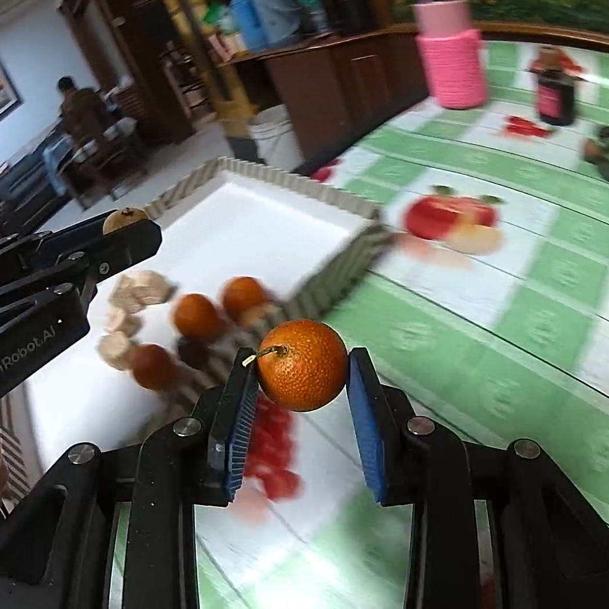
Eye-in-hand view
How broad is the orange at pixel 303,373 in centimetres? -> In reality, the orange at pixel 303,373 is 2.9 centimetres wide.
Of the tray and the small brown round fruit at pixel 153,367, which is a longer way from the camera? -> Between the tray and the small brown round fruit at pixel 153,367, the object deeper in the scene is the tray.
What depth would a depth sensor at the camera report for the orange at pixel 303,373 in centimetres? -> Measured from the camera, the orange at pixel 303,373 is 10.5 centimetres away.
